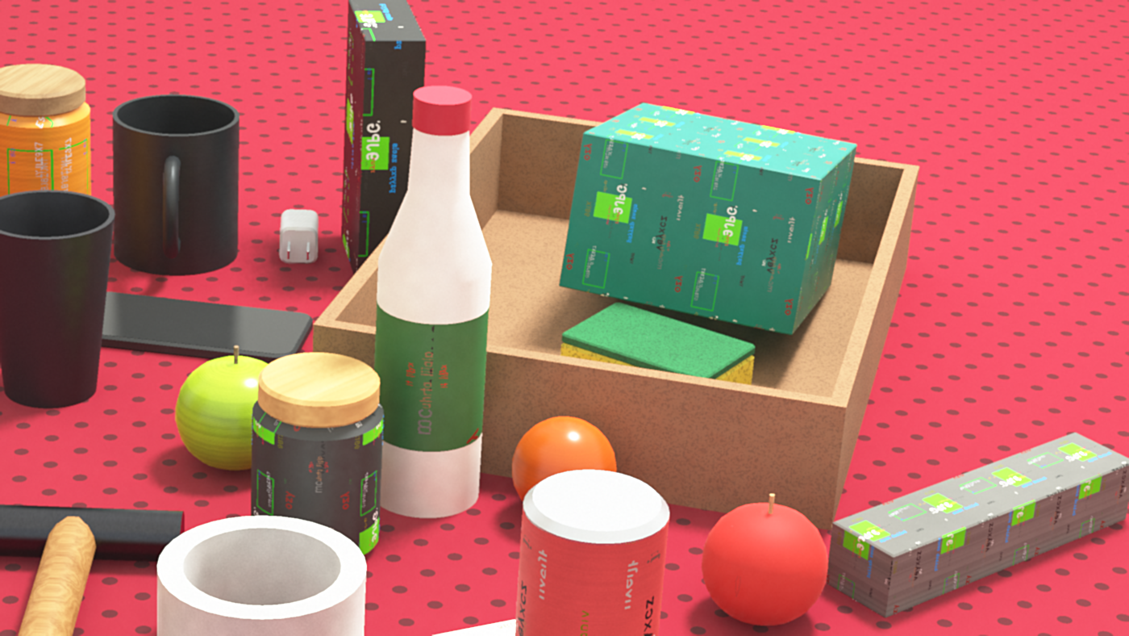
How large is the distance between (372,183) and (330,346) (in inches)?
9.22

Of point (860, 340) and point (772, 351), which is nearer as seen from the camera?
point (860, 340)

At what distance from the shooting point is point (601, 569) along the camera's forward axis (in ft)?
3.61

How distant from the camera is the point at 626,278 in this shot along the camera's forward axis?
5.043 feet

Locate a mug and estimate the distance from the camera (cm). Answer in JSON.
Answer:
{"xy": [176, 184], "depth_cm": 157.8}

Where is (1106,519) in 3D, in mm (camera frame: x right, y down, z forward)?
(302, 112, 1390)

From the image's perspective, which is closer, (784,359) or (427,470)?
(427,470)

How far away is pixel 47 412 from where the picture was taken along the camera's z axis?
1440 mm

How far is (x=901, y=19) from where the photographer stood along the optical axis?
2.28 metres

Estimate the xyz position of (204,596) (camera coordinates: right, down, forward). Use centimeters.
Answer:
(-16.9, 13.0, 116.8)

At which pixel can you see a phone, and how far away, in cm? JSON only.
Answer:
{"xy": [202, 328], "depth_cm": 154.1}

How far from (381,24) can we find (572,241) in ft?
0.64

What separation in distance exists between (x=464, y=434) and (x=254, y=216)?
448 mm

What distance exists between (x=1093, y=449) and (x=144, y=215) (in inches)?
24.64

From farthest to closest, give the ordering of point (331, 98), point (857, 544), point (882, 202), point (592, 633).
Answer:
point (331, 98) > point (882, 202) > point (857, 544) > point (592, 633)

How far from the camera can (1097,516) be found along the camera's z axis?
1383 mm

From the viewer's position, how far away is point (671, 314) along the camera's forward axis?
1621 mm

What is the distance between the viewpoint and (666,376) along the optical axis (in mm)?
1361

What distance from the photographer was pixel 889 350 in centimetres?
159.8
